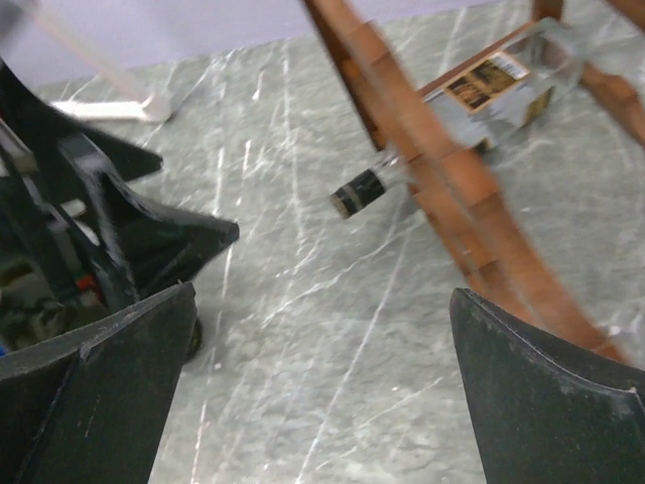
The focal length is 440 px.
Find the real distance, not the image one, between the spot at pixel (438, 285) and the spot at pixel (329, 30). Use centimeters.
Somewhere around 25.6 centimetres.
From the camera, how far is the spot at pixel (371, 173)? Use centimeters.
I'd say 41.1 centimetres.
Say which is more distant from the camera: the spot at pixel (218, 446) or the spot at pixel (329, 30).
I think the spot at pixel (218, 446).
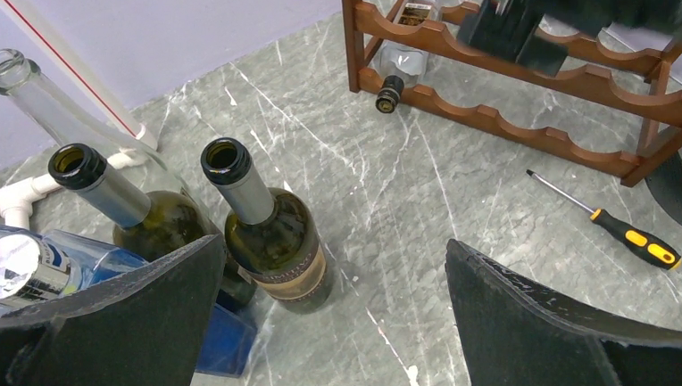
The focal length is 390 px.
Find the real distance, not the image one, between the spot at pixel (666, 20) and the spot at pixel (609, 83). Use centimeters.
Somewhere around 26.3 centimetres.
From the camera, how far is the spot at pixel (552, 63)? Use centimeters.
I'd say 29.0 centimetres.
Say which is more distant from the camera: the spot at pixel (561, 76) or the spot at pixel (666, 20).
I think the spot at pixel (561, 76).
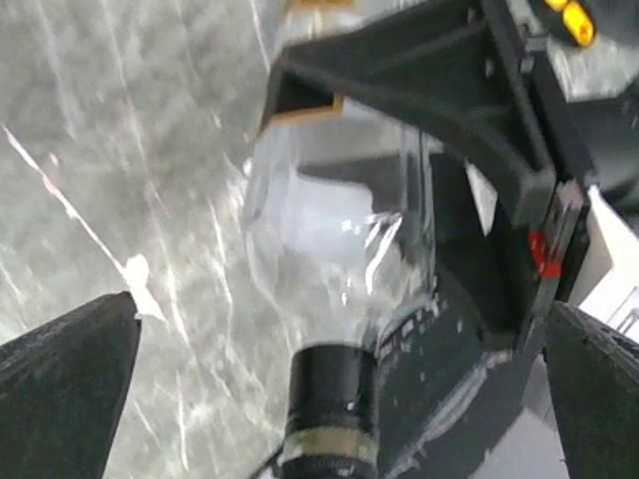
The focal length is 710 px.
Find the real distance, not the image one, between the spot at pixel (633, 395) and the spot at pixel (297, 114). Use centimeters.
Somewhere around 19.3 centimetres.
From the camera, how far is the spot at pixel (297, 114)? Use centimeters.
I'd say 26.9 centimetres.
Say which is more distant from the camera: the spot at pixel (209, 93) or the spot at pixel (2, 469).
I think the spot at pixel (209, 93).
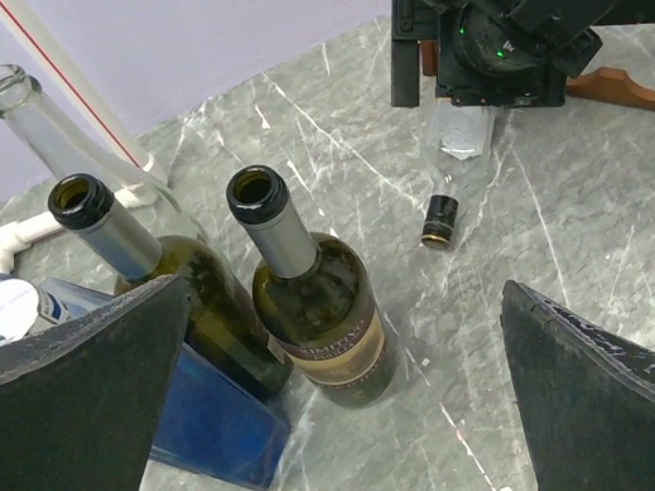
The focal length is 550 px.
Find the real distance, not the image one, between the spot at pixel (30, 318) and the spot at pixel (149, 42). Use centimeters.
Somewhere around 50.5 centimetres.
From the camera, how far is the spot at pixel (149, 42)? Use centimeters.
I'd say 64.4 centimetres.
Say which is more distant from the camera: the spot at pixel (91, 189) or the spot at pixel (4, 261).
I think the spot at pixel (4, 261).
